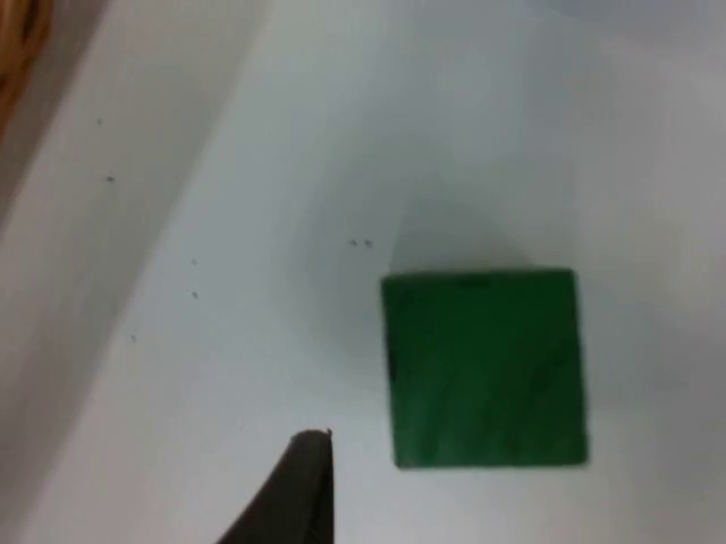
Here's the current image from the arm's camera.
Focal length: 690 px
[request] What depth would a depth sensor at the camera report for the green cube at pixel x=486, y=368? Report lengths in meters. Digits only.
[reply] 0.173
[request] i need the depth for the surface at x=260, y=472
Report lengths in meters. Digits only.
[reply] 0.230
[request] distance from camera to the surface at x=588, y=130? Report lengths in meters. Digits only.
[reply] 0.218
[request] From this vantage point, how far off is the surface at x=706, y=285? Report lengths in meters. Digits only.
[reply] 0.217
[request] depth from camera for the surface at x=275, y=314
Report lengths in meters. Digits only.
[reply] 0.228
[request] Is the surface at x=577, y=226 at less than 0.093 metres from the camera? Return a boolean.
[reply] false
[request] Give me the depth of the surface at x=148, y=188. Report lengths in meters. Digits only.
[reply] 0.230
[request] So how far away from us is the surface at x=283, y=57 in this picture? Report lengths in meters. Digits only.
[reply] 0.225
